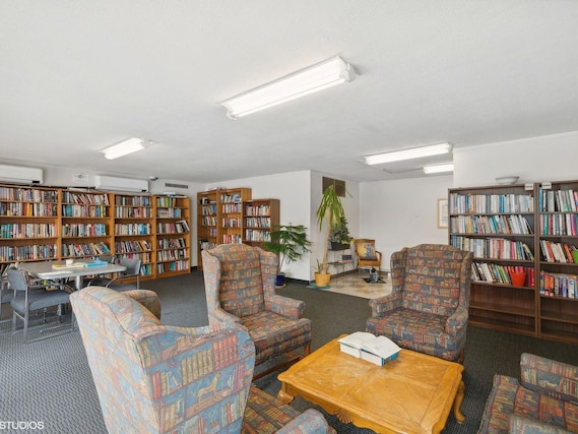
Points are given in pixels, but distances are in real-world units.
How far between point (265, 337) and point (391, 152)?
3384 mm

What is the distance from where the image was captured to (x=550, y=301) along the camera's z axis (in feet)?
12.1

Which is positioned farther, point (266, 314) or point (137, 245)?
point (137, 245)

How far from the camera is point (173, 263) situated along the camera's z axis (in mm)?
7436

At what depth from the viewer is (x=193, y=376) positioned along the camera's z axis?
102 cm

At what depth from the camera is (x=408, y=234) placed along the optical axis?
23.9 ft

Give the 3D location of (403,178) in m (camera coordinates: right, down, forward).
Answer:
(2.79, -0.94, 7.29)

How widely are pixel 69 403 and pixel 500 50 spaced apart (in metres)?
3.84

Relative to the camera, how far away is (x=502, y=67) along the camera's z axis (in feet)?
6.76

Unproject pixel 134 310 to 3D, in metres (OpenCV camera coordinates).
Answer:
(-0.52, 0.32, 1.00)

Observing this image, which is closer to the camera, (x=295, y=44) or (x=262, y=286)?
(x=295, y=44)

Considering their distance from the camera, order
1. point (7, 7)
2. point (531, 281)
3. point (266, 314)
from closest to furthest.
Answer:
point (7, 7) → point (266, 314) → point (531, 281)

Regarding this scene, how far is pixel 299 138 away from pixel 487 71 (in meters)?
2.12

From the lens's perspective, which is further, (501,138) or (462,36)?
(501,138)

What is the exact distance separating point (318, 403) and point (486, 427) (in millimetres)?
811

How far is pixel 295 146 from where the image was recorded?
424 cm

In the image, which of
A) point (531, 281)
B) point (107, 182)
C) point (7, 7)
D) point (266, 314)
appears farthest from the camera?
point (107, 182)

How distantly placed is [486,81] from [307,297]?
4007 mm

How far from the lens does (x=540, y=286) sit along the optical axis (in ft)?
11.6

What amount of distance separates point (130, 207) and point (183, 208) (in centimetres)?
130

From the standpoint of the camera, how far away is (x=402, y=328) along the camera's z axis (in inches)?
103

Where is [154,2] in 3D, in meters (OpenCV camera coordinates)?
(-0.65, -1.03, 1.43)

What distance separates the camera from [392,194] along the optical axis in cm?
752
